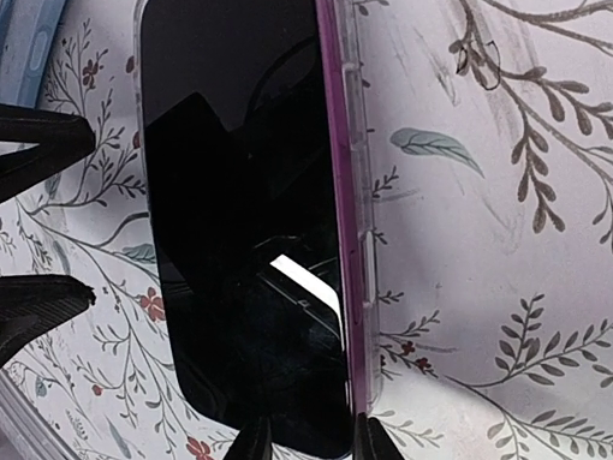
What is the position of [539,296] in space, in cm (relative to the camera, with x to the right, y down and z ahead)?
(5.9, 1.7, 9.2)

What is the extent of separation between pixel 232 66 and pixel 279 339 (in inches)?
3.00

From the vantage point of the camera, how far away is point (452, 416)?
0.354 ft

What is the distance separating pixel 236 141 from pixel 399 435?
102 mm

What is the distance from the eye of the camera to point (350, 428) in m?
0.105

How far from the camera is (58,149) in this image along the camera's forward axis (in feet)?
0.408

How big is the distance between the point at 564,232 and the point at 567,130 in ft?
0.081

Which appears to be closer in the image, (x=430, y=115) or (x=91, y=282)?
(x=430, y=115)

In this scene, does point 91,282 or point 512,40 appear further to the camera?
point 91,282

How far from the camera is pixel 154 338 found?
0.161 meters

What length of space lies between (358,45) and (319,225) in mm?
49

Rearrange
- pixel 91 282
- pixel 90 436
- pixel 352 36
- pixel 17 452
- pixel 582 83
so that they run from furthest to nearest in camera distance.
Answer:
pixel 17 452 > pixel 90 436 > pixel 91 282 > pixel 352 36 > pixel 582 83

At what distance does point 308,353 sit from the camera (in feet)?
0.355

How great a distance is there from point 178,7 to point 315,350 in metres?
0.108

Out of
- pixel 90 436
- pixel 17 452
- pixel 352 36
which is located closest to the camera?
pixel 352 36

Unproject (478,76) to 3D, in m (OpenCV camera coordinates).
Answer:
(0.042, -0.037, 0.089)

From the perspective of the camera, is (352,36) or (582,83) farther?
(352,36)

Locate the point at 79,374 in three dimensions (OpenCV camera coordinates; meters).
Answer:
(-0.132, 0.084, 0.204)

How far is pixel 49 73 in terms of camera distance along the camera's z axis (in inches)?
6.61

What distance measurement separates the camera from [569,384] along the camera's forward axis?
0.091 metres

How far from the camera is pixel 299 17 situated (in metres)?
0.091

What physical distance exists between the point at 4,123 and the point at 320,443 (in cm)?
14.1

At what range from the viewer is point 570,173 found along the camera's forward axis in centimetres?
8.3
